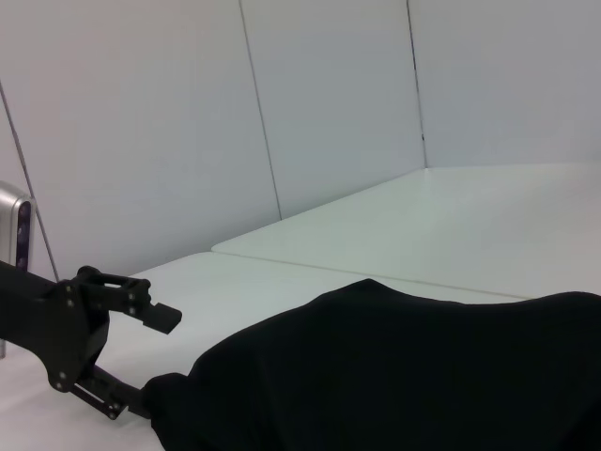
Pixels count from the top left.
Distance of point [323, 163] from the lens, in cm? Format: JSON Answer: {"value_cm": 109.8}
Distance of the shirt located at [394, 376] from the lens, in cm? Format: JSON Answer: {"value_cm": 39.5}
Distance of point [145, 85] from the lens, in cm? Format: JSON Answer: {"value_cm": 88.1}
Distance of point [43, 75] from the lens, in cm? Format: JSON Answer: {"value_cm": 79.7}
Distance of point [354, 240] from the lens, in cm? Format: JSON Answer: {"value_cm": 79.3}
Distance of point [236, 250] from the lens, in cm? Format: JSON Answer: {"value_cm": 86.1}
